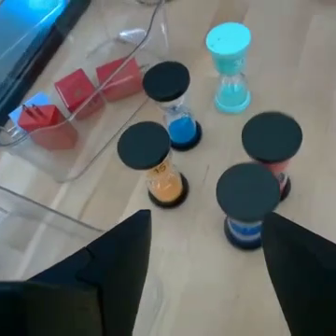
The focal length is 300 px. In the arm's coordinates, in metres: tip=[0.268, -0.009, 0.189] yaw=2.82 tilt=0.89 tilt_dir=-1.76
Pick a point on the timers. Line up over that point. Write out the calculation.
Timers: at (248, 200)
Spot straight below the gripper: (224, 298)
Error right in the image ≈ 0.025 m
Error up in the image ≈ 0.052 m
Image right, in the arm's axes = (cos(yaw), sin(yaw)) = (cos(2.82), sin(2.82)) = (-0.949, 0.316)
Image up, in the arm's axes = (-sin(yaw), cos(yaw)) = (-0.316, -0.949)
Move = error right × image right + error up × image up = 0.025 × (-0.949, 0.316) + 0.052 × (-0.316, -0.949) = (-0.040, -0.041) m
Target = tip + move = (0.268, -0.009) + (-0.040, -0.041) = (0.228, -0.050) m
Length of the move = √((-0.040)² + (-0.041)²) = 0.057 m
Lined up before moving (within 0.02 m)? 0.057 ≥ 0.02, so no
